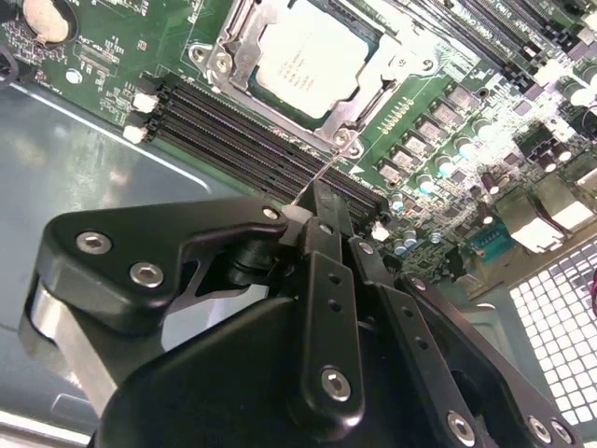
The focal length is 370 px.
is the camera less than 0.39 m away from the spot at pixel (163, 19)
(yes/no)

Yes

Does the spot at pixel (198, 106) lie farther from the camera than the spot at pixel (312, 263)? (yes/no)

Yes

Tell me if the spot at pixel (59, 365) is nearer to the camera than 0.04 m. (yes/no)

No

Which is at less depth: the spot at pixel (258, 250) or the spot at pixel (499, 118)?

spot at pixel (258, 250)

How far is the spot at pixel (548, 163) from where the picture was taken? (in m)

0.189

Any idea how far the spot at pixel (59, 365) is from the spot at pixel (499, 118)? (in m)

0.208

